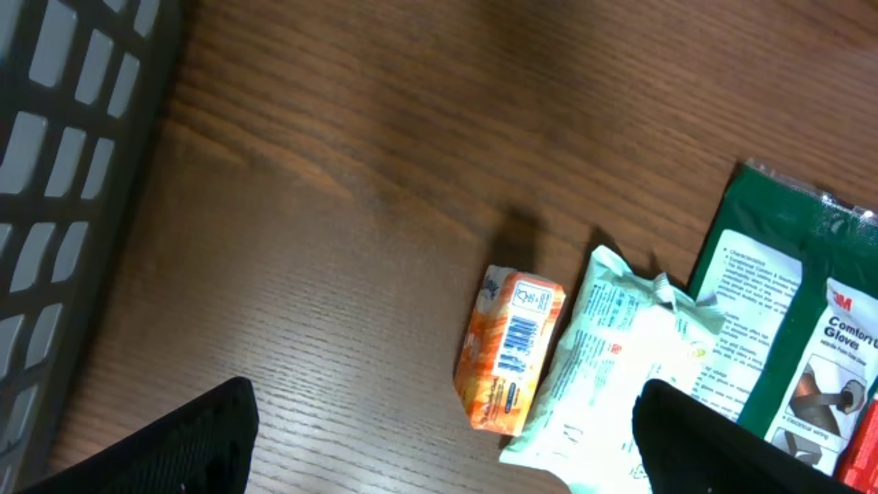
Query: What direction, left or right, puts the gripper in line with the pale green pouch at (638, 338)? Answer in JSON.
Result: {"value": "right"}
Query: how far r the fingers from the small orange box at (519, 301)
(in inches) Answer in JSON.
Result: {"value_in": 4.5}
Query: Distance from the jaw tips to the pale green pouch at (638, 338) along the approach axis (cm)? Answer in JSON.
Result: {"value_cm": 11.8}
